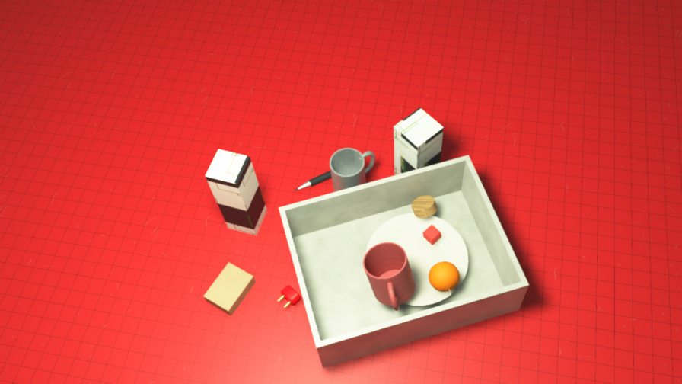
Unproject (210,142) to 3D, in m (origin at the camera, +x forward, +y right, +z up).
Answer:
(1.610, -0.307, 0.117)

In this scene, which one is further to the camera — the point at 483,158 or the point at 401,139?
the point at 483,158

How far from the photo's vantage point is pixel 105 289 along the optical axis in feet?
4.689

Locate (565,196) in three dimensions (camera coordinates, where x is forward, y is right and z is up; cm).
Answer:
(146.7, 48.2, -0.9)

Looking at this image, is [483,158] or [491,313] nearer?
[491,313]

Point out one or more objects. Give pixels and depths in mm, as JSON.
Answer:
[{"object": "box", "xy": [417, 142], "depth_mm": 1350}, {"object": "cube", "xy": [431, 235], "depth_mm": 1398}, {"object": "plug", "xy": [290, 296], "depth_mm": 1366}]

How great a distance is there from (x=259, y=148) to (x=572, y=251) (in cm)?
72.3

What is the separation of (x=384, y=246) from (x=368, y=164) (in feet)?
0.941

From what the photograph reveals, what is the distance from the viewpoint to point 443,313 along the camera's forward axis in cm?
124.1

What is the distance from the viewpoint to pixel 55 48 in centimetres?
180.7

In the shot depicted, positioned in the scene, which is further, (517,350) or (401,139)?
(401,139)

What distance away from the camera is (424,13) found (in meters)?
1.778

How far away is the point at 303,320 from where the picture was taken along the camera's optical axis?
1.363 metres

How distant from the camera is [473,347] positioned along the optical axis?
1.311m

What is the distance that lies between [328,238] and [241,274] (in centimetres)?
19.7

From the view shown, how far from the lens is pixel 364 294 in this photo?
1.379m

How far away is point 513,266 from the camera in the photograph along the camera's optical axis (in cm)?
126.8

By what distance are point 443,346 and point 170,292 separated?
0.567 meters
